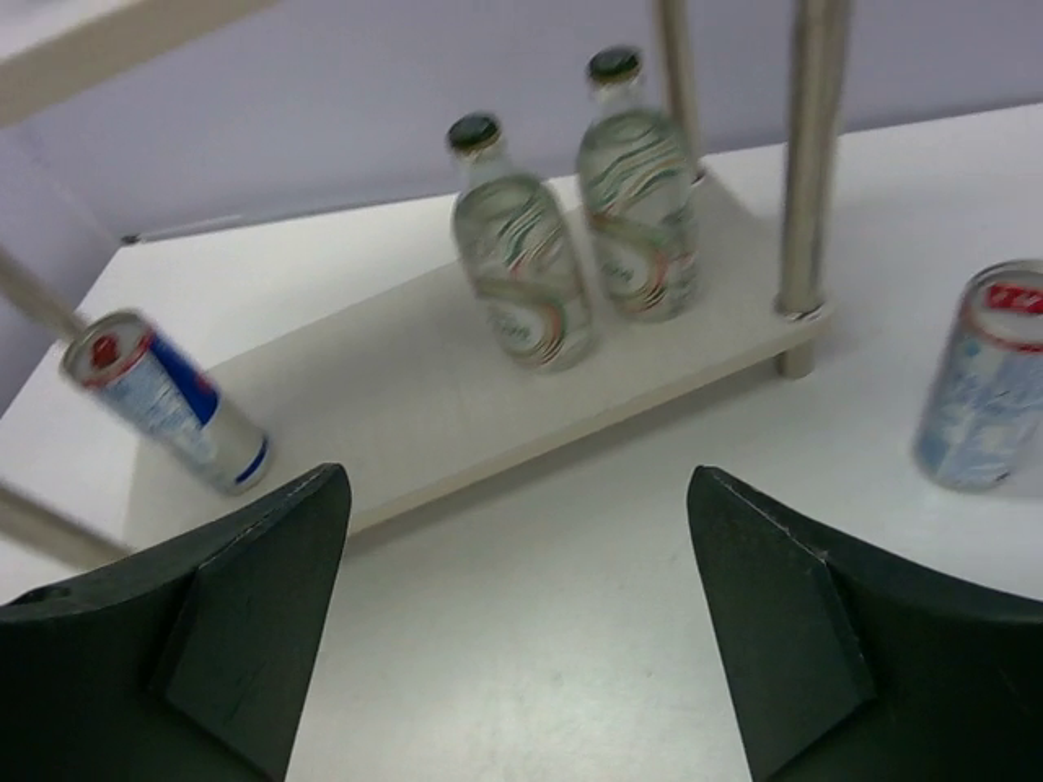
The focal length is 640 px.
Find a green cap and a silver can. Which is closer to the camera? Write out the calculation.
Green cap: at (616, 64), depth ≈ 30.4 cm
Silver can: at (121, 362), depth ≈ 33.8 cm
Comparison: 30.4 < 33.8
Closer to the camera: green cap
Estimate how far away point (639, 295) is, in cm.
38.9
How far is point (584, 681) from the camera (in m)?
0.358
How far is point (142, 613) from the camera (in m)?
0.071
